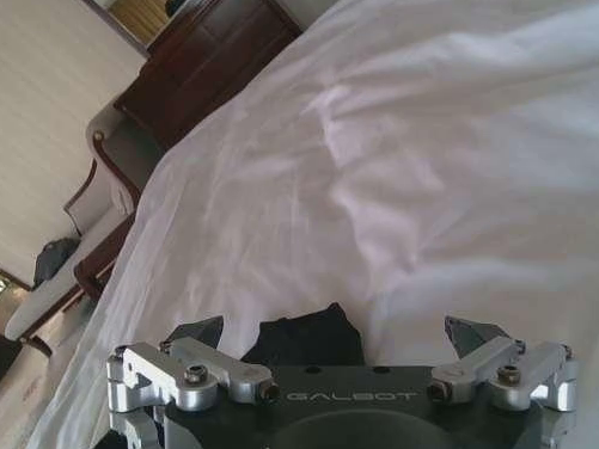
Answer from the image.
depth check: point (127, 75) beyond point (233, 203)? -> yes
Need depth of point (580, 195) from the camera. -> about 303 mm
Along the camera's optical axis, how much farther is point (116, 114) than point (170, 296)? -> about 2213 mm
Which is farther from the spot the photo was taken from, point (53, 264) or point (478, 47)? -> point (53, 264)
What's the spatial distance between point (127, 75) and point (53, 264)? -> about 1476 mm
